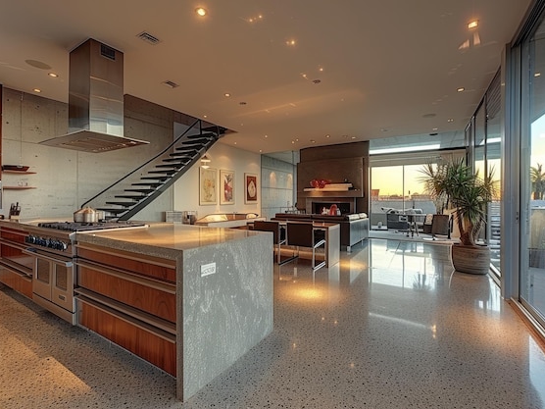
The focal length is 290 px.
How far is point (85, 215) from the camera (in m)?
3.24
